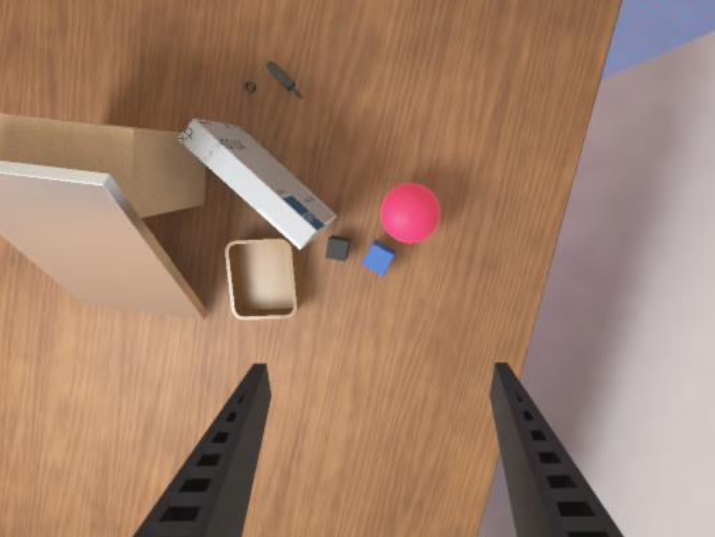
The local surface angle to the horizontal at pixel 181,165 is 90 deg.
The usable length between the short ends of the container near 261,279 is 2.9 inches.
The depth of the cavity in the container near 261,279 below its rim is 0.9 inches.
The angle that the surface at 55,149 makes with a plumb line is 90 deg.
